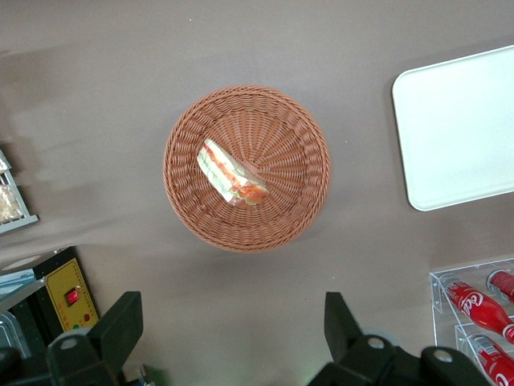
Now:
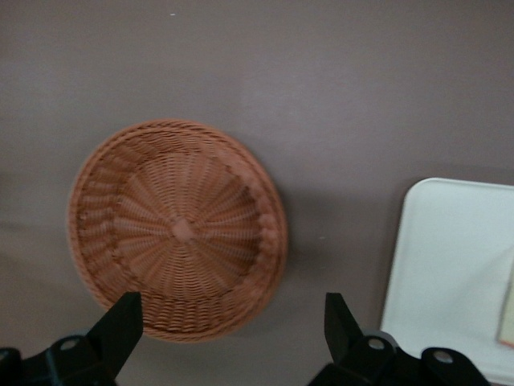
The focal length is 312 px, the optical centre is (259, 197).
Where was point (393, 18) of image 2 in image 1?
out of view
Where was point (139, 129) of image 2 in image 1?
[199, 104]
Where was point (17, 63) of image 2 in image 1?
[83, 94]
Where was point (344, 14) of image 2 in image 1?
out of view
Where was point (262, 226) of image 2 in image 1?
[304, 145]
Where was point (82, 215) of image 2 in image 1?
[175, 183]
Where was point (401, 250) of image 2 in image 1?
[401, 129]
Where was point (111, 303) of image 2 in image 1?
[216, 239]
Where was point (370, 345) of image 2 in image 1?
on the gripper
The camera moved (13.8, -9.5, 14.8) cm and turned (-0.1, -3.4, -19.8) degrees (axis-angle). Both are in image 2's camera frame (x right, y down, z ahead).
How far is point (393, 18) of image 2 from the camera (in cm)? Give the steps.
In image 1: out of view, so can't triangulate
Depth by eye: about 37.7 cm
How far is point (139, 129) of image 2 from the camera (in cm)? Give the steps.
In image 1: (199, 104)
Lens distortion: small
Corrected for the turn = (199, 104) rotated by (0.1, 3.4, 19.8) degrees = (252, 92)
Parallax in x = 252 - 139 = 113 px
Pixels from centre = 252 - 259 = -7 px
Depth = (focal length * move right - pixels from centre * move ahead) / parallax = (312 * 13.8 - (-7) * 14.8) / 113 = (4305.6 - (-103.6)) / 113 = 4409.2 / 113 = 39.0 cm
